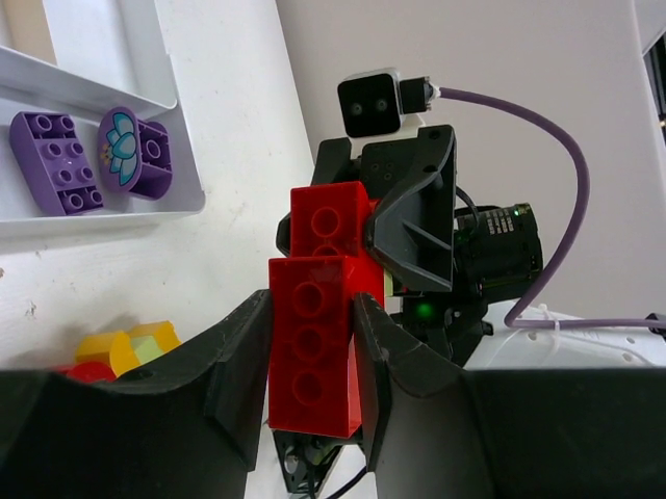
Looking across the image horizontally, which side of the gripper fingers is the white tray at column 33, row 85 on?
(A) left (B) right
(A) left
Are the jaws located left of the purple brick at column 47, row 150 in this frame?
(A) Yes (B) No
(B) No
